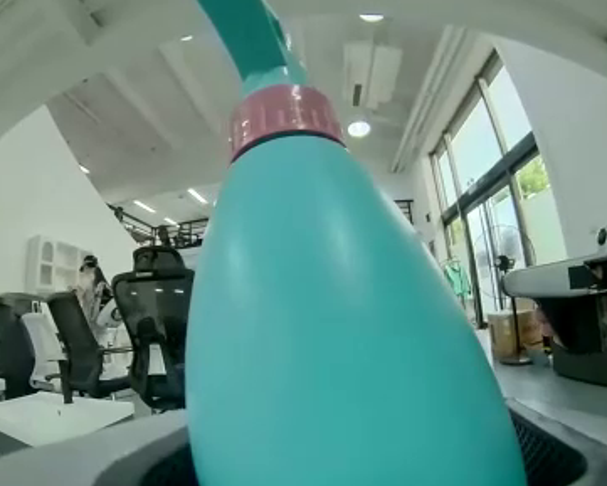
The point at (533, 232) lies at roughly 2.67 meters from the camera.
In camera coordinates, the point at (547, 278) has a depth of 0.15 meters.
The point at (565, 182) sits 1.75 meters from the camera.
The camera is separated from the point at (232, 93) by 5.40 meters.
